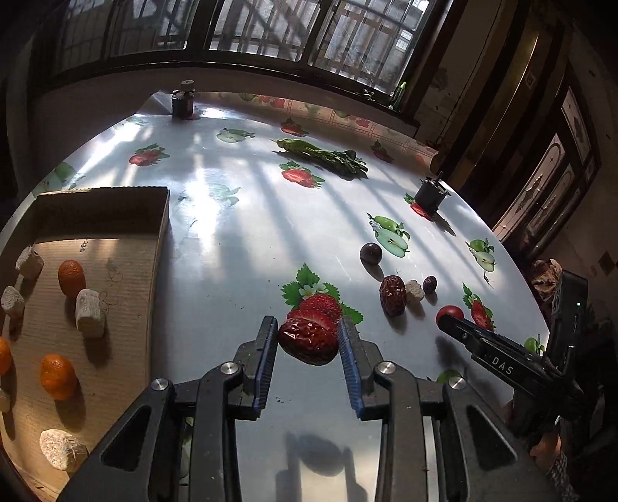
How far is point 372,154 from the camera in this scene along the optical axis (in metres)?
0.607

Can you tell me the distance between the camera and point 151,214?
0.214 metres

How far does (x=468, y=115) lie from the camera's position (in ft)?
3.389

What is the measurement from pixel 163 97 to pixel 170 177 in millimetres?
407

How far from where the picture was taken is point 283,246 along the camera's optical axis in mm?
255

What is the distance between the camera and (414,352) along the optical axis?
212 mm

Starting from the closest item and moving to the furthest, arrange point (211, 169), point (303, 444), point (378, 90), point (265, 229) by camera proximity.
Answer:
point (303, 444)
point (265, 229)
point (211, 169)
point (378, 90)

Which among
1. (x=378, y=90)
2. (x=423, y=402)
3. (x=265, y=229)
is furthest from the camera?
(x=378, y=90)

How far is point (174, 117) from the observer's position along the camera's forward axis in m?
0.446

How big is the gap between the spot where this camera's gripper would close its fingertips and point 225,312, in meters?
0.087

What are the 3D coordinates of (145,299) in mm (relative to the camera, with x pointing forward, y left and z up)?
(162, 135, -33)

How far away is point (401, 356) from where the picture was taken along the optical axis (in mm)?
205

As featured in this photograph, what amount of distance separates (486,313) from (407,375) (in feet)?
1.118

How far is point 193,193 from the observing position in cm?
27.0

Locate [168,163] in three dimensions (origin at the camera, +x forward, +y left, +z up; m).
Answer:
(0.302, 0.217, 0.151)

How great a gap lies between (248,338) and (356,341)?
0.108 meters

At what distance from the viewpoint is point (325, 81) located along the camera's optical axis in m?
1.044

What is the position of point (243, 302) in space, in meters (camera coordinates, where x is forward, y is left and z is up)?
(0.196, 0.056, -0.036)

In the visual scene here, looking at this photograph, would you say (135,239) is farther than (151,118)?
No

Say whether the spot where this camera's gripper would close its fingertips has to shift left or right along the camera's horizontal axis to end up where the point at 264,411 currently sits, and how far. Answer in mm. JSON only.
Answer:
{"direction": "left", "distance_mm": 30}

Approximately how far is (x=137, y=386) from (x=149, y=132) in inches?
19.04

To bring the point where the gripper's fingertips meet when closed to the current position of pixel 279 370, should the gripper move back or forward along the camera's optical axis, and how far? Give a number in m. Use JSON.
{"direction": "forward", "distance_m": 0.035}

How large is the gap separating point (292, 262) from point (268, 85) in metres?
1.153

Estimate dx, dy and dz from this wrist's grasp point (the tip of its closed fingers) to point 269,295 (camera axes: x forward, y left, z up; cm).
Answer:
(7.9, 3.4, 0.3)

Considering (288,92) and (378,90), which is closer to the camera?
(288,92)

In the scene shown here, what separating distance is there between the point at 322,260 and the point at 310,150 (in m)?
0.271

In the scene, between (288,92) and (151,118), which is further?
(288,92)
